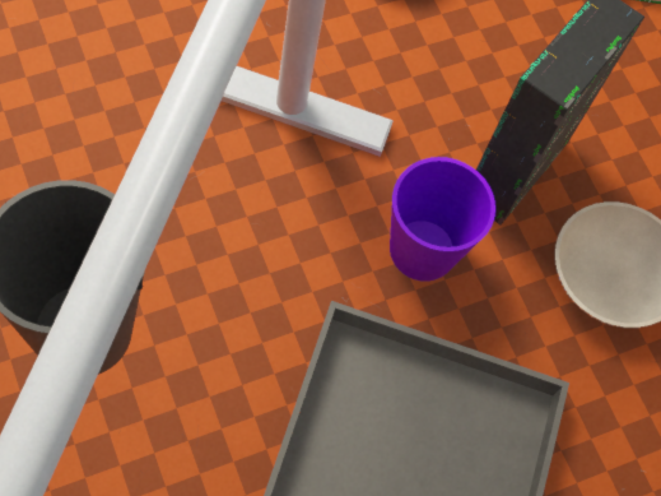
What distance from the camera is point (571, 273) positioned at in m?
0.88

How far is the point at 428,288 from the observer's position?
2.845 ft

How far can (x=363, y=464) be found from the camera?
0.81 metres

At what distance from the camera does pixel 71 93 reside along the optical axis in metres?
0.90

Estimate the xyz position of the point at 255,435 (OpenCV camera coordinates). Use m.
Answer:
(-0.052, 0.130, 0.808)

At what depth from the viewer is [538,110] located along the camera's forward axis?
0.75 meters

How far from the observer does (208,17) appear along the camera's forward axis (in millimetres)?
520

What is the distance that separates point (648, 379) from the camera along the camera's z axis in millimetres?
858

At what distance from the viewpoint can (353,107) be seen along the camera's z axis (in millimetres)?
909

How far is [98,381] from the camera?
0.81 meters
